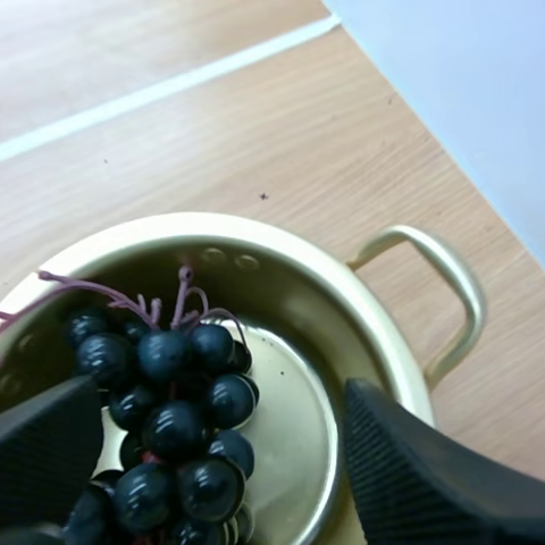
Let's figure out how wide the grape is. roughly 2.1 cm
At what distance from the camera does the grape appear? roughly 15.0 cm
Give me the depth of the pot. roughly 14.6 cm
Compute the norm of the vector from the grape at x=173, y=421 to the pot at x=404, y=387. roughly 7.9 cm
